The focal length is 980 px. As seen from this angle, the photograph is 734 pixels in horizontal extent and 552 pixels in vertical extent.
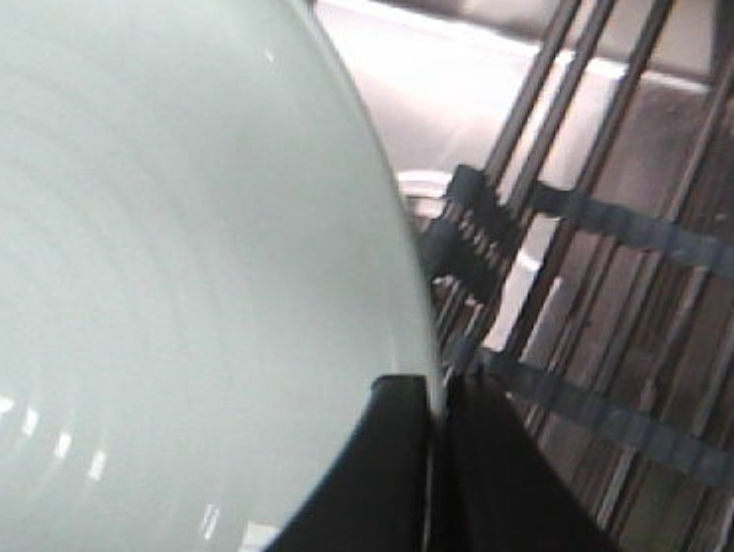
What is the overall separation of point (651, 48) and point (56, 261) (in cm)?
29.5

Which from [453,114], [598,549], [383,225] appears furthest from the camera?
[453,114]

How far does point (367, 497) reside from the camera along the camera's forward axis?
89 mm

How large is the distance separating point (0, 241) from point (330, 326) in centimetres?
5.9

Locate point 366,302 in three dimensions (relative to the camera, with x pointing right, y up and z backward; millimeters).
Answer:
(0, -4, -139)

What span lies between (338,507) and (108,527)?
0.086 metres

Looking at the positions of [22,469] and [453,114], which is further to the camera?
[453,114]

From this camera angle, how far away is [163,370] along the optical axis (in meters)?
0.158

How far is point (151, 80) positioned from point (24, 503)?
0.073 metres

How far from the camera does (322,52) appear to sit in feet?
0.437

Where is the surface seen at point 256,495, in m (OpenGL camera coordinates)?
(-0.016, -0.033, -0.153)

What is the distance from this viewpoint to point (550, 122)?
35.8 cm

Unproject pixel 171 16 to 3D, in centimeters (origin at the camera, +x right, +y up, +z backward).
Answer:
(-2.8, 3.8, -14.4)

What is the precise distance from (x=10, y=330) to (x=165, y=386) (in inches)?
1.18

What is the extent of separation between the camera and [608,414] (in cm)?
33.9

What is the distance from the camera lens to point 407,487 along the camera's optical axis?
9.1cm

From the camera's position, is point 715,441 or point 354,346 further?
point 715,441

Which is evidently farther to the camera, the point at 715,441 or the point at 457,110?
the point at 457,110

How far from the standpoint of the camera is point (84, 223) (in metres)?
0.158

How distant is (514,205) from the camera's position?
35.2 cm

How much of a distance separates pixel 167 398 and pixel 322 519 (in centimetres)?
7.7

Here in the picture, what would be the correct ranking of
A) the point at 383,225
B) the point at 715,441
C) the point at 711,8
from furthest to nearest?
the point at 711,8, the point at 715,441, the point at 383,225

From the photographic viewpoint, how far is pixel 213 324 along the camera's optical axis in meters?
0.153
